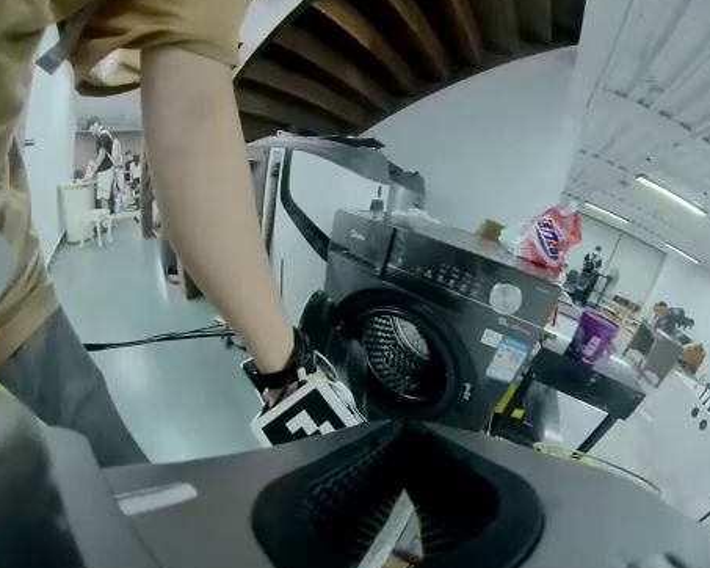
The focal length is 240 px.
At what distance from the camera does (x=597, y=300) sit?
167.10 inches

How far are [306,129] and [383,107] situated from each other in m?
0.649

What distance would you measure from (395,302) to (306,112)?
1.935 m

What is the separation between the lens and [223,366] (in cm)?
119.8

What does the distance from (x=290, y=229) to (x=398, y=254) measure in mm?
552

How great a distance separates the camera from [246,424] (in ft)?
3.004

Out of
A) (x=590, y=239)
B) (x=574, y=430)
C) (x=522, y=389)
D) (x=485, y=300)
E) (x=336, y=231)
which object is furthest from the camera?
(x=590, y=239)

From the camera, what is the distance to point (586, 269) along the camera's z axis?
14.256 feet

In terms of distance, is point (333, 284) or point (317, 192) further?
point (317, 192)

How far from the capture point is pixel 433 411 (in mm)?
603

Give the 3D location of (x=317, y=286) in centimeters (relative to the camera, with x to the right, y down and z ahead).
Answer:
(-15.1, 0.9, 97.0)

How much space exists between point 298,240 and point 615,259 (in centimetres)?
730.4

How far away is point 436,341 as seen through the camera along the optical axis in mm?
534

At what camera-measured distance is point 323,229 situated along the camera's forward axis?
913 mm

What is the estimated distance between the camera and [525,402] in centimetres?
103.6

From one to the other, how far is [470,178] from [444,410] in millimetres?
1656

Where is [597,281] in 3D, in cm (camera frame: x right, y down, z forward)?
(623.3, -21.9, 420.5)

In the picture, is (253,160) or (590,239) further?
(590,239)

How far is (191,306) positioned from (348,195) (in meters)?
1.471

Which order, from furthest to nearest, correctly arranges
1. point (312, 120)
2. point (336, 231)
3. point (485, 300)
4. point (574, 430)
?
point (312, 120) → point (574, 430) → point (336, 231) → point (485, 300)

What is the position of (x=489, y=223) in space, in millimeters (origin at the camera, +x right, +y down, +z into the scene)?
(755, -364, 1205)

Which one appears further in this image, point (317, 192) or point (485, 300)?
point (317, 192)

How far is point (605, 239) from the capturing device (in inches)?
153.97
